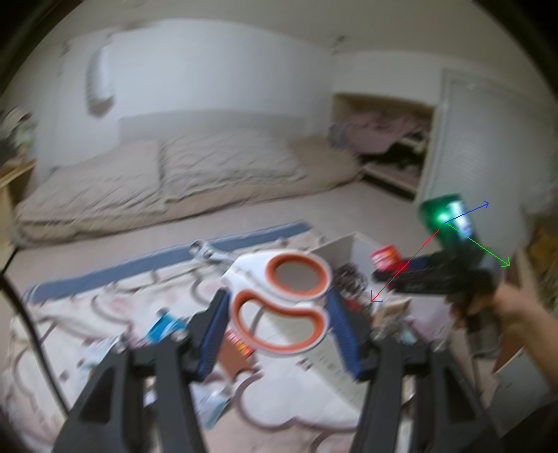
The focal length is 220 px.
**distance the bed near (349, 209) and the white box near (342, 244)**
approx. 52.0 cm

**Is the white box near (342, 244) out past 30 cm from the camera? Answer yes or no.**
yes

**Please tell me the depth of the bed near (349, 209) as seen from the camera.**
approx. 96.1 cm

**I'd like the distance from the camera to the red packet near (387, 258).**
approx. 31.6 cm

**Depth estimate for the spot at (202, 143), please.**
approx. 89.0 cm

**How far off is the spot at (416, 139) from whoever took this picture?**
approx. 98.2 cm

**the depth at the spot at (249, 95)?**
approx. 110.7 cm

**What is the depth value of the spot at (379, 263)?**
approx. 32.3 cm

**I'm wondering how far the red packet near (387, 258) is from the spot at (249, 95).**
approx. 125.7 cm

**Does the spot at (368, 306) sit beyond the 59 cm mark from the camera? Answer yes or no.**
no

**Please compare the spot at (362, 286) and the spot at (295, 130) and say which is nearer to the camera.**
the spot at (362, 286)

